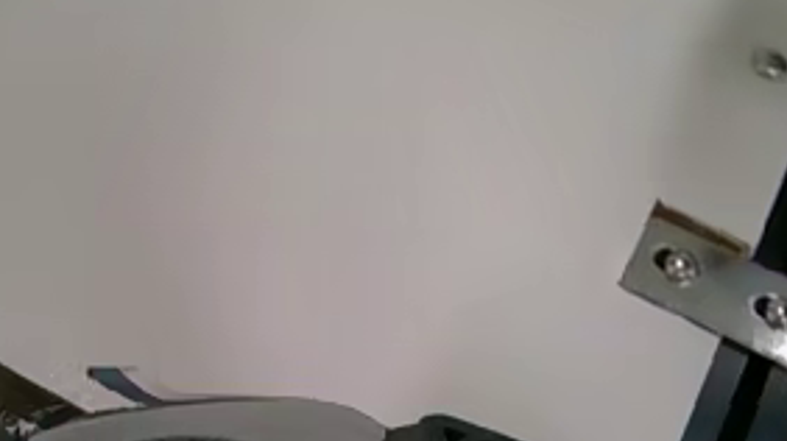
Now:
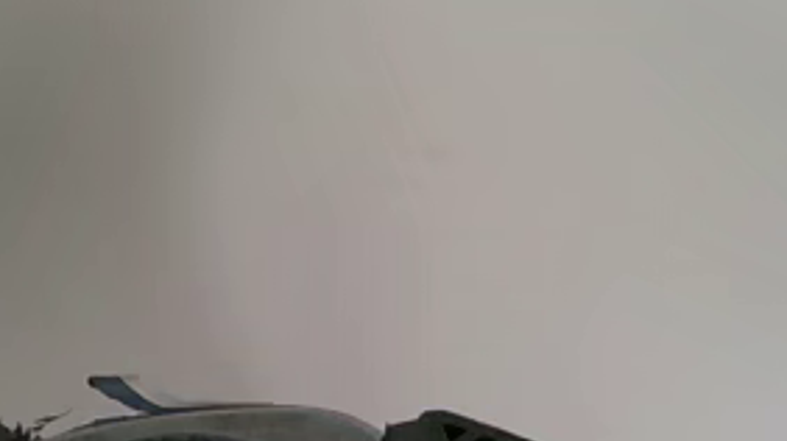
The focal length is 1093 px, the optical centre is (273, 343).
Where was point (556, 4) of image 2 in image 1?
out of view
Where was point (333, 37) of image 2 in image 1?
out of view
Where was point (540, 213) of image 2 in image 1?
out of view
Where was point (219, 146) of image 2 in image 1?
out of view
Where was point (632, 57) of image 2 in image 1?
out of view
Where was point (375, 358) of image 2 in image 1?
out of view
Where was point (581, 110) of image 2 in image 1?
out of view
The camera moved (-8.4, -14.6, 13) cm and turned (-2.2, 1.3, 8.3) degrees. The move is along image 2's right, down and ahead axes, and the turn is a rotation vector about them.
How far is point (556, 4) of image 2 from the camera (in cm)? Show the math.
In image 1: out of view, so can't triangulate
Depth ≈ 30.2 cm
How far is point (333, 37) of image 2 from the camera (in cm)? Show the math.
In image 1: out of view, so can't triangulate
Depth ≈ 29.5 cm
